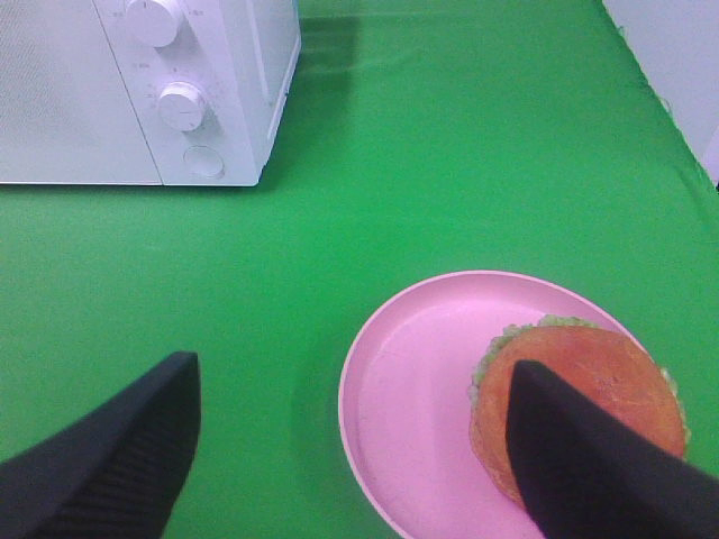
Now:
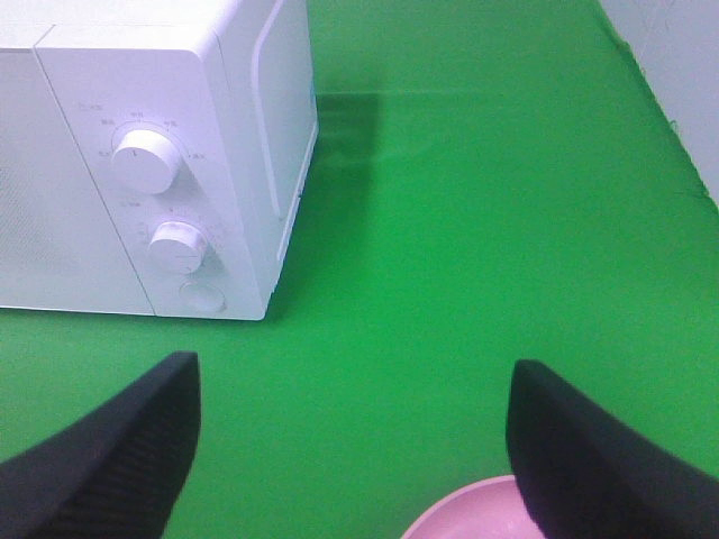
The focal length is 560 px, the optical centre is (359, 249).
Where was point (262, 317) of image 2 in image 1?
[256, 183]
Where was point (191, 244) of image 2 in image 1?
[193, 99]
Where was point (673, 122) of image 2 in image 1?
[621, 28]
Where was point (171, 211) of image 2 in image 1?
[175, 71]
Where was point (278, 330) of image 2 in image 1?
[270, 197]
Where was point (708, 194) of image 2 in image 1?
[648, 84]
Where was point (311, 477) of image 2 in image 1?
[304, 296]
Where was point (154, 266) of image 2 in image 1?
[161, 131]
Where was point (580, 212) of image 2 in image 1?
[537, 101]
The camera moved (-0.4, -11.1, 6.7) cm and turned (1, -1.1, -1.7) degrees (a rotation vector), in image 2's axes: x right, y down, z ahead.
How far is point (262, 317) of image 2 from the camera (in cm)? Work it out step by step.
In image 1: (256, 183)
Lens distortion: small
Corrected for the turn = (256, 183) rotated by (-1, 1.1, 1.7) degrees = (269, 190)
Shift in y = 190 - 317 = -127 px
Pixels from centre = 190 - 249 = -59 px
Depth = (focal length × move down - pixels from centre × move ahead) / shift = (560 × (-11.1) - (-59) × 6.7) / (-127) = (-6216 - (-395.3)) / (-127) = -5820.7 / (-127) = 45.8 cm
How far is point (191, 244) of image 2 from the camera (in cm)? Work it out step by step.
In image 1: (193, 99)
Lens distortion: small
Corrected for the turn = (193, 99) rotated by (-1, 1.1, 1.7) degrees = (210, 106)
Shift in y = 106 - 244 = -138 px
Pixels from centre = 106 - 249 = -143 px
Depth = (focal length × move down - pixels from centre × move ahead) / shift = (560 × (-11.1) - (-143) × 6.7) / (-138) = (-6216 - (-958.1)) / (-138) = -5257.9 / (-138) = 38.1 cm
